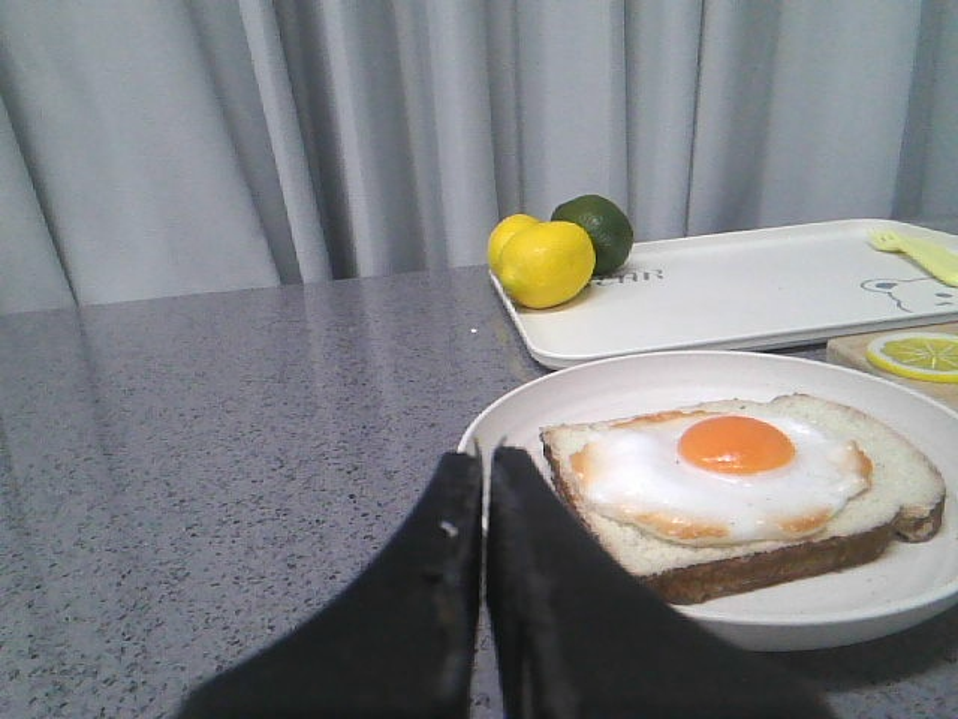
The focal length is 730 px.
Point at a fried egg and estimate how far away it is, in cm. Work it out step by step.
Position in the image: (726, 463)
Edge pixels: (580, 478), (868, 478)
Apparent size = 868 − 580 = 288 px
Real size ≈ 10.2 cm
Distance from the camera = focal length × real size ÷ apparent size = 730 × 10.2 ÷ 288 = 25.9 cm
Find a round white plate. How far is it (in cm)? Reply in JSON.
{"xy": [524, 412], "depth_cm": 34.5}
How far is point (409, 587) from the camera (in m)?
0.077
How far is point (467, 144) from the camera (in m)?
0.693
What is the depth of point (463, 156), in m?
0.696
